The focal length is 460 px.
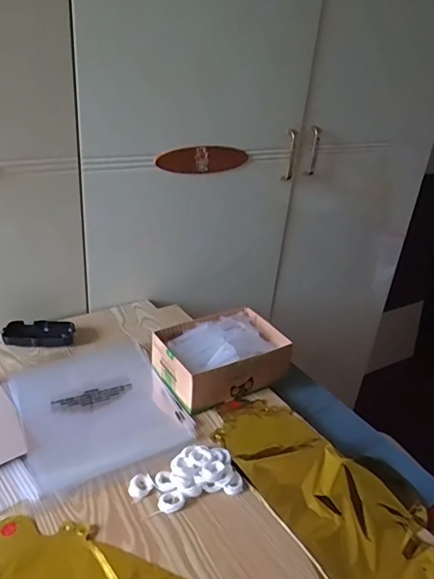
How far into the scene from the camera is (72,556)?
0.467 metres

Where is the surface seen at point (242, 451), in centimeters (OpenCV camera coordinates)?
(3.3, 21.1, 60.3)

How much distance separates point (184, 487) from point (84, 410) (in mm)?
195

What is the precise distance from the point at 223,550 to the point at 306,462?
0.158 m

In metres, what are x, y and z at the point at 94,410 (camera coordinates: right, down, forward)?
(-0.174, 0.171, 0.657)

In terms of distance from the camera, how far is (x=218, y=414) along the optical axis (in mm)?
661

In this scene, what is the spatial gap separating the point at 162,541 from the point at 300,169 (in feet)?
2.606

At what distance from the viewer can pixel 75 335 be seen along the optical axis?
79.0 cm

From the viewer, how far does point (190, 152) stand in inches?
33.09

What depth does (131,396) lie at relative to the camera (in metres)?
0.689

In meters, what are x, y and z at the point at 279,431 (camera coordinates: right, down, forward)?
(0.087, 0.198, 0.647)

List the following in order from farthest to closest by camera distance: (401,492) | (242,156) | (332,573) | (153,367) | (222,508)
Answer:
(242,156), (153,367), (401,492), (222,508), (332,573)

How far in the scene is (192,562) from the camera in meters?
0.479

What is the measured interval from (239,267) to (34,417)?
2.487ft

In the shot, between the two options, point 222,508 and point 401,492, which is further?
point 401,492

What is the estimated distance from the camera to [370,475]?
603mm

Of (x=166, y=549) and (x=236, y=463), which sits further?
(x=236, y=463)

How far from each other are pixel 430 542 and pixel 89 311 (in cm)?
66.1

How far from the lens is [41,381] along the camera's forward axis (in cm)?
68.3

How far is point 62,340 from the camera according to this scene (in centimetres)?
78.1

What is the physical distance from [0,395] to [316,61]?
832mm

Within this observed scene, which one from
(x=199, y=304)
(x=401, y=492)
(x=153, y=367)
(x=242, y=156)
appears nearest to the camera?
(x=401, y=492)

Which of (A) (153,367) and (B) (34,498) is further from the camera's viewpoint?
(A) (153,367)
